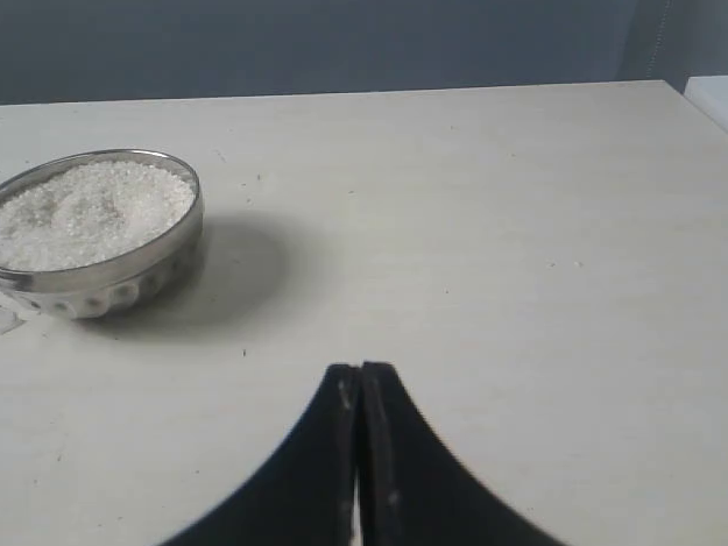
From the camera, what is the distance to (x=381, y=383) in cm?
10.6

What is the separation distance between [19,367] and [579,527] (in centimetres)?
31.6

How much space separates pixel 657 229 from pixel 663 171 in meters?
0.092

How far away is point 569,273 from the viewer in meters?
0.399

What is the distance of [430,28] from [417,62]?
0.169 feet

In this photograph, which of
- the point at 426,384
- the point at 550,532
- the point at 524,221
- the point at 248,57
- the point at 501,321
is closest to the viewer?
the point at 550,532

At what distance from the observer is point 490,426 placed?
12.08 inches

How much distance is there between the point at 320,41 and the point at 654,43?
514 mm

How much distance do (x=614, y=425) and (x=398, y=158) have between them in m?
0.302

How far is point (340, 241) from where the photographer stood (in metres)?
0.430

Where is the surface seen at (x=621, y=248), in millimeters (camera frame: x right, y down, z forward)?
(186, -18, 418)

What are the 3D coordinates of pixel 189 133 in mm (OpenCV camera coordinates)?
(-175, -140, 571)

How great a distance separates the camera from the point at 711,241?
1.383 ft

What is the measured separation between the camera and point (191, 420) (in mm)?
313

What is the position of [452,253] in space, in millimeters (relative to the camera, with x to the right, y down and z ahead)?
(65, -15, 418)

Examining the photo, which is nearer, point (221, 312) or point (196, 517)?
point (196, 517)

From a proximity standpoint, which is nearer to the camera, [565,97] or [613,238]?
[613,238]

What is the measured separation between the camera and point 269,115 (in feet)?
1.961

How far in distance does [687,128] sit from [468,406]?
410mm

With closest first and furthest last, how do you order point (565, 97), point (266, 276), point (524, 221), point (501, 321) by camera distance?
point (501, 321) → point (266, 276) → point (524, 221) → point (565, 97)

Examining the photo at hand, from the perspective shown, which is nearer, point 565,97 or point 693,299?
point 693,299

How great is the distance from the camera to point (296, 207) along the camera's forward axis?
466 mm

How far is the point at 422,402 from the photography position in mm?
319
